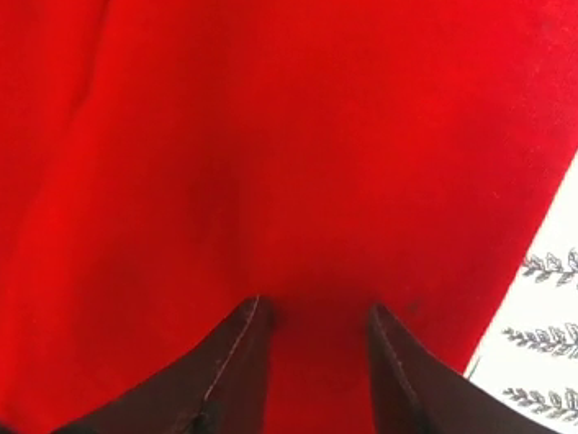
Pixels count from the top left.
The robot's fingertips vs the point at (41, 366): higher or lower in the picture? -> higher
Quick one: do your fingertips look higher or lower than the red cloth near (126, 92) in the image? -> lower
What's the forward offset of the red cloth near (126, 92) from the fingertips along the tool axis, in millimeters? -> 27 millimeters
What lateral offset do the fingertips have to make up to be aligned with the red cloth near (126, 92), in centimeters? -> 3.9 centimeters to the left
